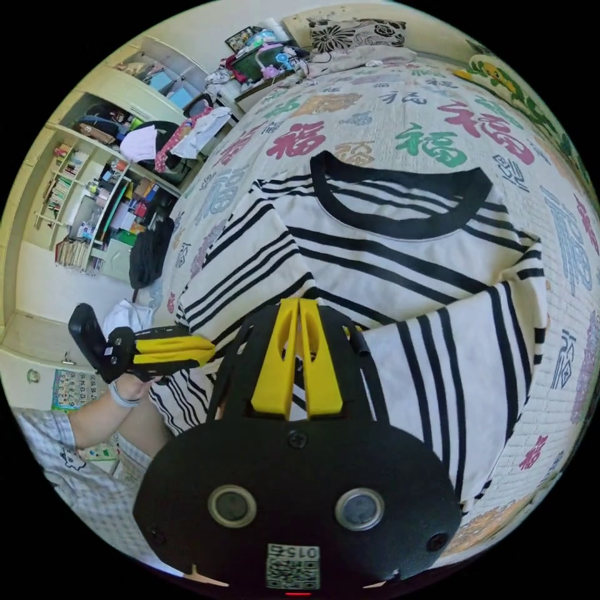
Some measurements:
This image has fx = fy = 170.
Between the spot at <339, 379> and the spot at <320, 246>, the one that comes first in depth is the spot at <339, 379>.
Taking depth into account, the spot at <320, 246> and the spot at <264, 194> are 14.8cm apart.
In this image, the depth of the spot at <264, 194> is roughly 23.9cm.
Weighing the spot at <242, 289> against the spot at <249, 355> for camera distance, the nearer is the spot at <249, 355>.
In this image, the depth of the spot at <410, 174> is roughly 13.9cm.
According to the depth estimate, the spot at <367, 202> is 16.1cm from the camera.
